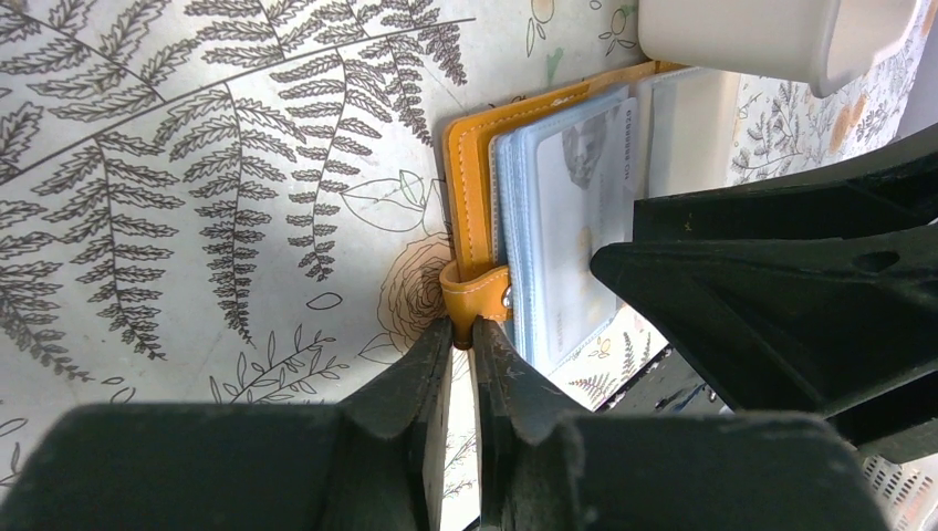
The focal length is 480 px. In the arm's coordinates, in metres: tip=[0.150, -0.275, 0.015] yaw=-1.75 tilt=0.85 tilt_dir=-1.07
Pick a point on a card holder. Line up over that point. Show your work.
Card holder: pixel (473, 277)
Where the gripper would land: (449, 322)
Gap right in the picture ≈ 0.004 m
Gap up in the picture ≈ 0.017 m
Picture right, in the arm's axes = (cos(yaw), sin(yaw)) = (cos(-1.75), sin(-1.75)) = (-0.178, -0.984)
Picture up, in the arm's axes = (-sin(yaw), cos(yaw)) = (0.984, -0.178)
Move = gap right × picture right + gap up × picture up = 0.004 × (-0.178, -0.984) + 0.017 × (0.984, -0.178) = (0.016, -0.007) m
Target = tip + move = (0.150, -0.275) + (0.016, -0.007) = (0.166, -0.282) m
Length of the move = √(0.016² + (-0.007)²) = 0.017 m
Lined up before the move (within 0.02 m)? 0.017 < 0.02, so yes
